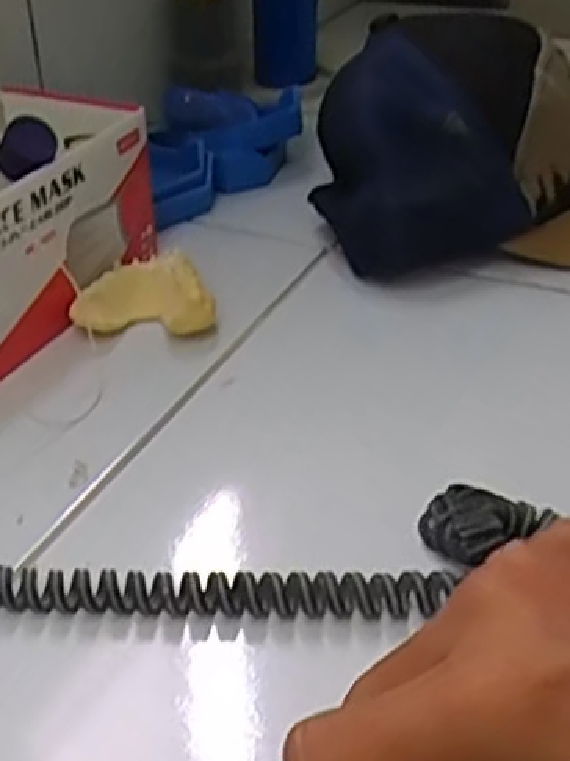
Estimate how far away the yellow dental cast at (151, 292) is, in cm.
47.6
